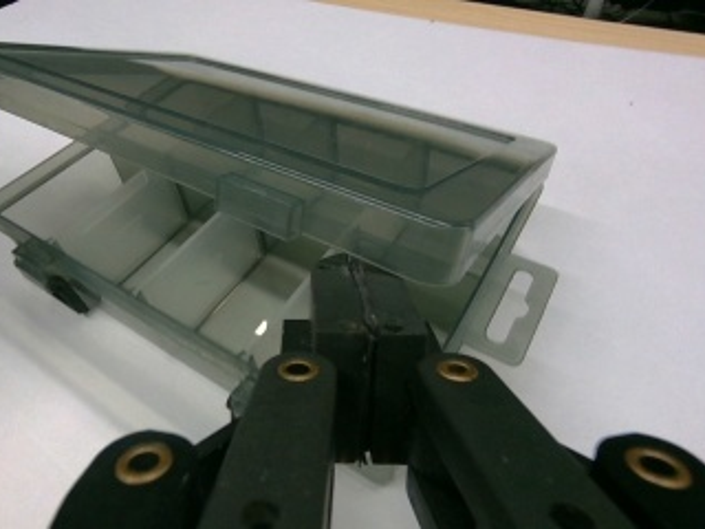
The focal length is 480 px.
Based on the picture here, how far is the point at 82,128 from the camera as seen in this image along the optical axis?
12.4 cm

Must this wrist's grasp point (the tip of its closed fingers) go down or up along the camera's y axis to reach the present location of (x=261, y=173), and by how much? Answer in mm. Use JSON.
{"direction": "up", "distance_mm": 26}

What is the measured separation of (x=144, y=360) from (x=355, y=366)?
140 mm

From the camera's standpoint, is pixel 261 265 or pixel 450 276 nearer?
pixel 450 276

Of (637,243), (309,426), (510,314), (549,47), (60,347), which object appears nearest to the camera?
(309,426)

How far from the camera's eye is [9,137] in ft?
0.971

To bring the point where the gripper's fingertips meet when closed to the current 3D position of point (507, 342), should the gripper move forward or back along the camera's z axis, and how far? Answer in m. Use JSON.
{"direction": "forward", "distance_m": 0.035}

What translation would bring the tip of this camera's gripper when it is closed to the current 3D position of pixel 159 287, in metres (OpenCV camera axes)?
(-0.067, 0.000, 0.051)

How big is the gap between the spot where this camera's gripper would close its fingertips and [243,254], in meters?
0.101

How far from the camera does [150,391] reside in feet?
0.579

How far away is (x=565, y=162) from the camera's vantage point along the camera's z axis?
10.17 inches

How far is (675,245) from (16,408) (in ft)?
0.915

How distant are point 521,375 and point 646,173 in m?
0.140

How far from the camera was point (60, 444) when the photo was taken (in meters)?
0.163

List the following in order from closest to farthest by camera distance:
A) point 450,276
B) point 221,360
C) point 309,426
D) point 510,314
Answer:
point 309,426 < point 450,276 < point 221,360 < point 510,314

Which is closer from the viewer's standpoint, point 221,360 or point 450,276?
point 450,276

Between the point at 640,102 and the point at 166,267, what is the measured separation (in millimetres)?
279

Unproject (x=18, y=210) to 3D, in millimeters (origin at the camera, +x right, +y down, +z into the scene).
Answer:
(-147, -24, 196)

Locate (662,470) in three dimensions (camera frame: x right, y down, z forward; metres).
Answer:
(0.035, 0.024, 0.058)

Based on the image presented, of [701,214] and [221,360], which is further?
[701,214]

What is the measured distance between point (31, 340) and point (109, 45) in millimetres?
294

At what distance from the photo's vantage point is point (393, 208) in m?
0.081

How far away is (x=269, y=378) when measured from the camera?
6.5cm

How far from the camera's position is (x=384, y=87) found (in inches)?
12.47

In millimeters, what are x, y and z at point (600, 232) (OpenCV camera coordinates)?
(111, -14, 225)

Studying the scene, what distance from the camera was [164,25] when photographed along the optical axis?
40.1 centimetres

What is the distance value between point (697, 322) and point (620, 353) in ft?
0.116
